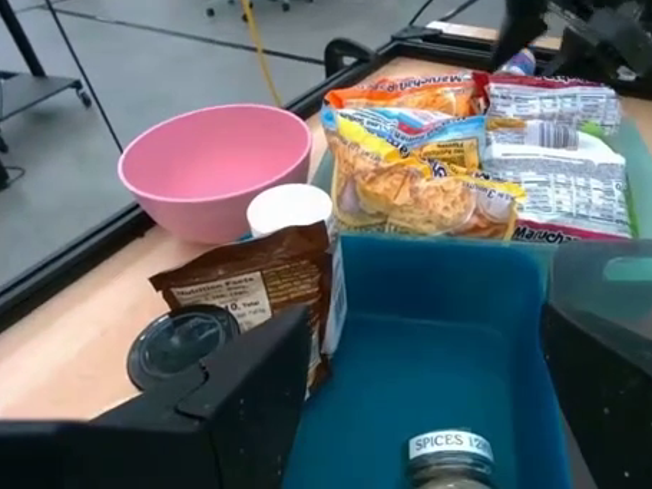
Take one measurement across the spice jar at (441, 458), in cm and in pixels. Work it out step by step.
Actual span ≈ 3.8 cm
Edges: (409, 458), (493, 458)
Span in pixels = 493 − 409 = 84 px
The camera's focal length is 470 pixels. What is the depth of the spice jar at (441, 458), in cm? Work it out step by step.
Distance = focal length × actual span ÷ span in pixels = 470 × 3.8 ÷ 84 = 21.3 cm
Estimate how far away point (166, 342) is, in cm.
18.6
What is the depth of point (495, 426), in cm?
26.1
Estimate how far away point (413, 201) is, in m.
0.287
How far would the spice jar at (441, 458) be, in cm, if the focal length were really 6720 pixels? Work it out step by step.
Distance = focal length × actual span ÷ span in pixels = 6720 × 3.8 ÷ 84 = 304.0 cm
